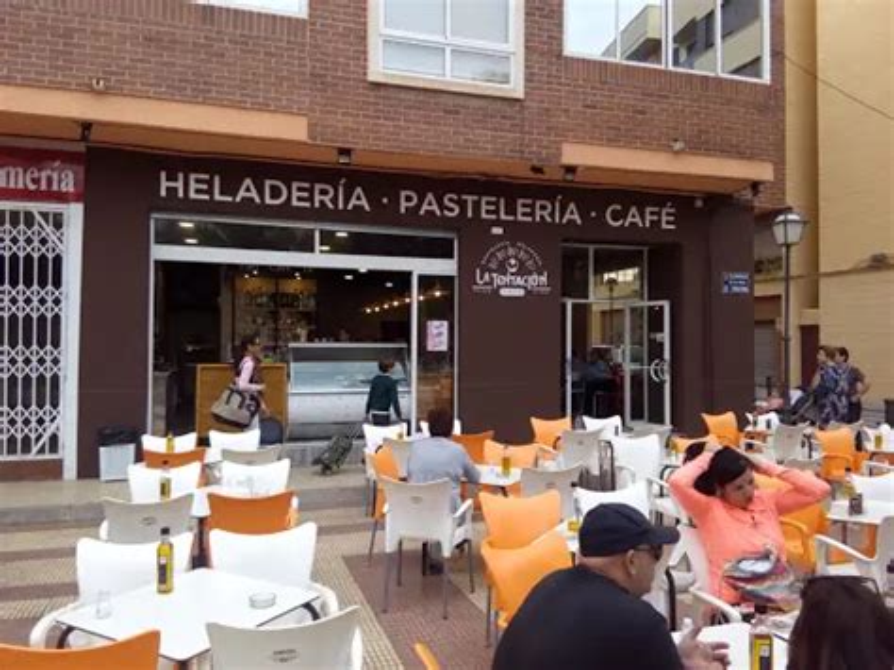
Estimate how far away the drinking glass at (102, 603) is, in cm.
326.8
